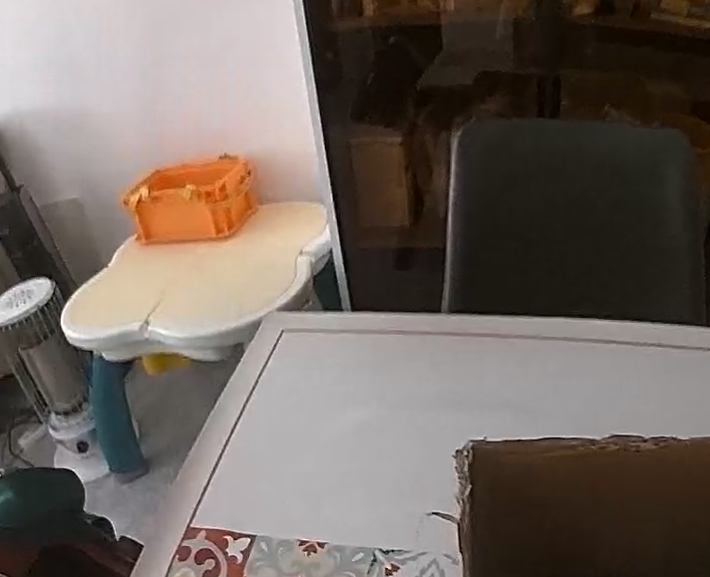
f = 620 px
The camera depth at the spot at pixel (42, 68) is 62.4 inches.
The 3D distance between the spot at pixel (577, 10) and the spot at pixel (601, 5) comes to 3.0 inches.
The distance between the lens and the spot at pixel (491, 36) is 42.1 inches.
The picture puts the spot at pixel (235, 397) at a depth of 23.0 inches.
